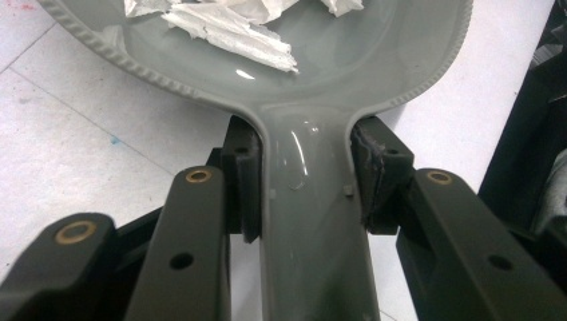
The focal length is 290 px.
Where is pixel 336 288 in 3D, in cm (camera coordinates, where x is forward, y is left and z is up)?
(7.6, -1.4, -3.4)

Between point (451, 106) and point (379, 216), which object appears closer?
point (379, 216)

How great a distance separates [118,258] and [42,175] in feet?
0.19

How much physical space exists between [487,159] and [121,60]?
175mm

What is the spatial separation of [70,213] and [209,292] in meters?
0.08

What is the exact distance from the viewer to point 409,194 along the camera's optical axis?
78 millimetres

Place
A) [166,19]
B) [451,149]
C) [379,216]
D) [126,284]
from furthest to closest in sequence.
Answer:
[451,149]
[166,19]
[379,216]
[126,284]

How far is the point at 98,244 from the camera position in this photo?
0.178 feet

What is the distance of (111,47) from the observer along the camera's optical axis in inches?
3.19

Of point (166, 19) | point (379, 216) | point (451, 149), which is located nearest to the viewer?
point (379, 216)

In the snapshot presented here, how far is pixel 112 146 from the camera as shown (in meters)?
0.10

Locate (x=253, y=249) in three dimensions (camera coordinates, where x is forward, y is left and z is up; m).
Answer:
(0.111, 0.011, -0.034)

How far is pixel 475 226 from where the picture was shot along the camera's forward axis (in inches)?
2.40

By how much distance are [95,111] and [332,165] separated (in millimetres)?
87

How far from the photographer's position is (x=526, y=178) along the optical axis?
26.1cm

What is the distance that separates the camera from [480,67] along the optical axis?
162 mm

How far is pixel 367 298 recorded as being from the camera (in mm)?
75

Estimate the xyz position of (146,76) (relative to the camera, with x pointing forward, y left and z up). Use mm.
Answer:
(82, 39, 24)

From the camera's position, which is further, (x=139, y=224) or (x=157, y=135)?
(x=157, y=135)

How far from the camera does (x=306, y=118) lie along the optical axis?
0.10m

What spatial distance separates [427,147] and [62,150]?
156 millimetres

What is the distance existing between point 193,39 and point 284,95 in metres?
0.04

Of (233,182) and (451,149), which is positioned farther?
(451,149)
